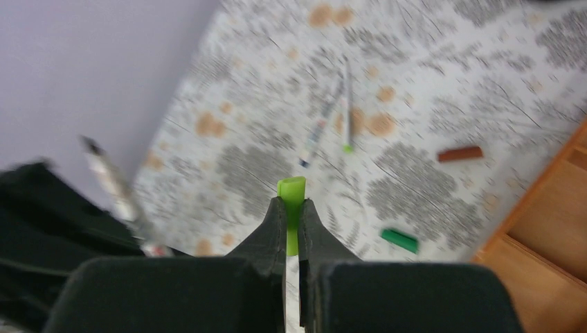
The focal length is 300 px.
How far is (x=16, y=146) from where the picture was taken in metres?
0.496

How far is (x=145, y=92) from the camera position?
0.603m

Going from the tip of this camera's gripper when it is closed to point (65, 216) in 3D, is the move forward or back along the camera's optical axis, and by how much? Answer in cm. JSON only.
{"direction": "forward", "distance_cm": 2.1}

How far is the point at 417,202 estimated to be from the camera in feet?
1.062

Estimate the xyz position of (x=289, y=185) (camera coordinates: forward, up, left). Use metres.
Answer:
(0.136, -0.007, 0.003)

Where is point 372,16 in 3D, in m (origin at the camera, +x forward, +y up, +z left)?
(0.397, 0.205, -0.102)

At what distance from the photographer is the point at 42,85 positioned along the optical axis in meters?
0.485

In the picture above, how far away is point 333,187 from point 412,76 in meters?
0.163

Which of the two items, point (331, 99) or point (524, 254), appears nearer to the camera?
point (524, 254)

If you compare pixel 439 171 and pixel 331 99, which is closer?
pixel 439 171

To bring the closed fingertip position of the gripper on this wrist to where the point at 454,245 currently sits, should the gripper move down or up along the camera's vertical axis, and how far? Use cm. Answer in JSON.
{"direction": "down", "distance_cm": 5.7}

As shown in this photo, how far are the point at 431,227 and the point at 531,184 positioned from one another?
0.096 meters

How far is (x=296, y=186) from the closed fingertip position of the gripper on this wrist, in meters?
0.016

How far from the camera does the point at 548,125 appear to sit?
10.85 inches

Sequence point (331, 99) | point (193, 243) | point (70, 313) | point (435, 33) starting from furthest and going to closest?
1. point (193, 243)
2. point (331, 99)
3. point (435, 33)
4. point (70, 313)

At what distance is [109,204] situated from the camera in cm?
65.9

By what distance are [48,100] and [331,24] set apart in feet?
1.576

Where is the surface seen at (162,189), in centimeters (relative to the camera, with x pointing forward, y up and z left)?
(56.7, -3.7, 25.4)

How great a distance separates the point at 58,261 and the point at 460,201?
32.7cm

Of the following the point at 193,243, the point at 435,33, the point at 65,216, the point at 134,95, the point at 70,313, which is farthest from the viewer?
the point at 134,95

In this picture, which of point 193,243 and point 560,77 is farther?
point 193,243

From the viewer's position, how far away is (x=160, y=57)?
59.3 centimetres

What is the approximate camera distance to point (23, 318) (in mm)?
169

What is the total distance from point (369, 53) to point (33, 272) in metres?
0.390

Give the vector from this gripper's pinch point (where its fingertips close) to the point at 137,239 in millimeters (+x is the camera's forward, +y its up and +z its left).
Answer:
(36, -26, 98)

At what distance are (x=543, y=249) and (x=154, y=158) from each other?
2.011 feet

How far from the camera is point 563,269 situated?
24.9 centimetres
